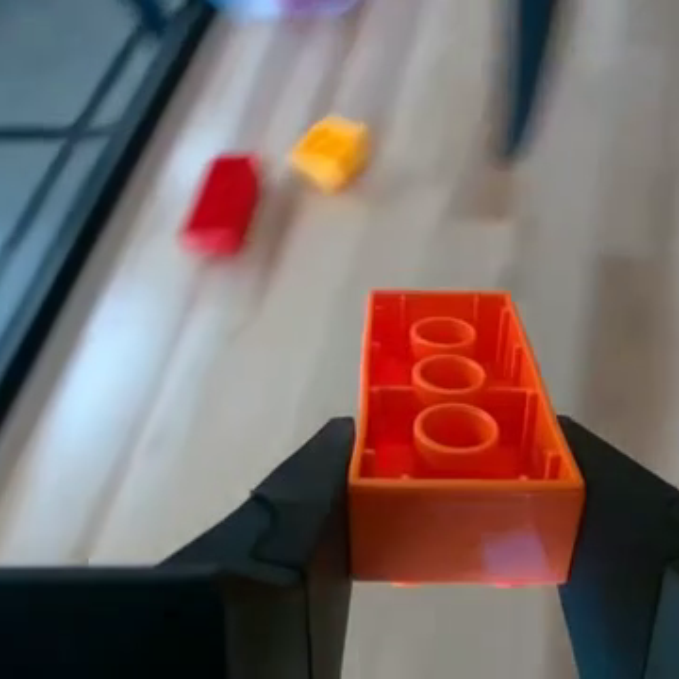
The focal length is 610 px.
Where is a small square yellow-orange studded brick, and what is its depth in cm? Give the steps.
Location: (329, 157)
Endpoints: (310, 180), (356, 122)
Apparent size = sqrt((356 - 310)**2 + (180 - 122)**2) = 74 px
True size ~ 4.5 cm
Distance from the camera = focal length * true size / apparent size = 610 * 4.5 / 74 = 37.1 cm
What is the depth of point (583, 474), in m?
0.09
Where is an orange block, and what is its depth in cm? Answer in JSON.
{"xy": [463, 470], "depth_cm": 9.1}
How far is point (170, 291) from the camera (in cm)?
37.9
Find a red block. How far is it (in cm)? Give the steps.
Location: (212, 234)
Endpoints: (199, 195), (253, 213)
Apparent size = sqrt((253 - 199)**2 + (213 - 195)**2) = 57 px
True size ~ 3.5 cm
Distance from the camera = focal length * true size / apparent size = 610 * 3.5 / 57 = 37.5 cm
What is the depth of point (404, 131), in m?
0.39
